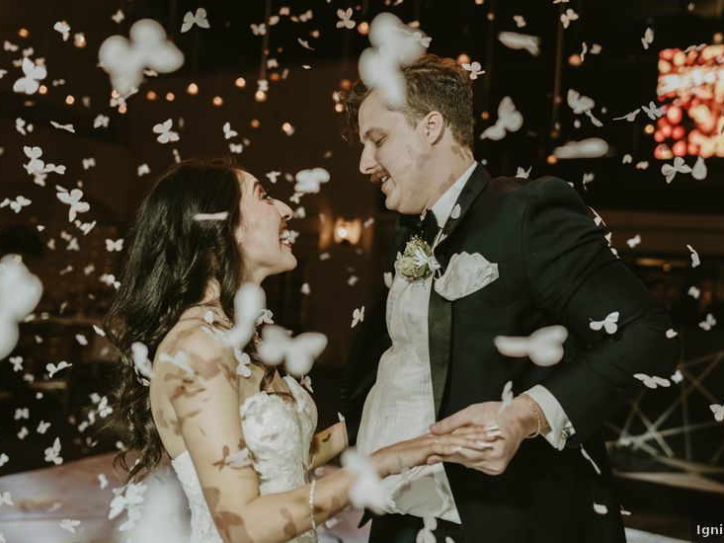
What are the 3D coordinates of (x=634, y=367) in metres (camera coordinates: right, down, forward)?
(0.56, 0.20, 1.50)

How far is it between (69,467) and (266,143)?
6552 millimetres

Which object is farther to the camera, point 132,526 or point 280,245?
point 132,526

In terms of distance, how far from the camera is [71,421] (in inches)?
284

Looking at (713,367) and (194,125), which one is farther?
(194,125)

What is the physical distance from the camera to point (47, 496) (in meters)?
4.59

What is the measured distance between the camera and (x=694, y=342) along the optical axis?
5118mm

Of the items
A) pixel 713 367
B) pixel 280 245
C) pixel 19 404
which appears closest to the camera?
pixel 280 245

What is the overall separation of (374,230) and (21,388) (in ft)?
18.8

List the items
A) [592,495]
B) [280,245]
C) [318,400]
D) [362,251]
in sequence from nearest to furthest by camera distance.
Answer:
[592,495] → [280,245] → [318,400] → [362,251]

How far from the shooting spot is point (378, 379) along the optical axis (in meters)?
1.98

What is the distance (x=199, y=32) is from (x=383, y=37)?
708 cm

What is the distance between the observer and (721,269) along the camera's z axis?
27.8 feet

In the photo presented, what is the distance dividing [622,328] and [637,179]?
22.1 ft

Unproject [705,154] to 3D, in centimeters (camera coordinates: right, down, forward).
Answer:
(340, -116, 726)

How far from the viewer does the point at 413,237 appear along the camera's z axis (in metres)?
2.10

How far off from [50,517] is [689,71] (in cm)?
650

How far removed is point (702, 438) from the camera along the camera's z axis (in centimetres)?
506

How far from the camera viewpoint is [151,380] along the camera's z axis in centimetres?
188

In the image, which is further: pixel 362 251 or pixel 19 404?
pixel 362 251

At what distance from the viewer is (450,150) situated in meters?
1.97

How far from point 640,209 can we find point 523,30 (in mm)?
3392

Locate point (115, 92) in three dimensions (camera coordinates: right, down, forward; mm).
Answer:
(-2363, -1716, 6775)
